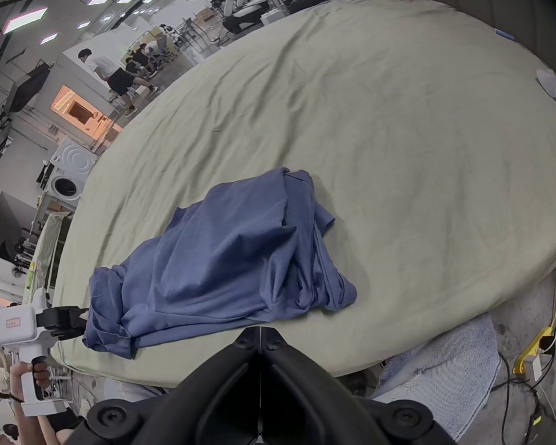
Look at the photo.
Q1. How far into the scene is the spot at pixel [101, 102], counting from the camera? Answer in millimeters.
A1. I'd estimate 4533mm.

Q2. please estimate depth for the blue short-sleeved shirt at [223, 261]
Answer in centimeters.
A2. Somewhere near 17.1cm.

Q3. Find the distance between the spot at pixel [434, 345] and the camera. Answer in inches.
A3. It's roughly 5.8in from the lens.

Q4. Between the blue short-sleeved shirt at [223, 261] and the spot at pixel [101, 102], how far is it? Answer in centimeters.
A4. roughly 802.9cm

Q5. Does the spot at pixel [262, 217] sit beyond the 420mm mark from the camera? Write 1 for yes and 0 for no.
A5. 0

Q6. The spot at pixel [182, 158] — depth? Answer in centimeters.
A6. Roughly 36.9cm from the viewpoint.

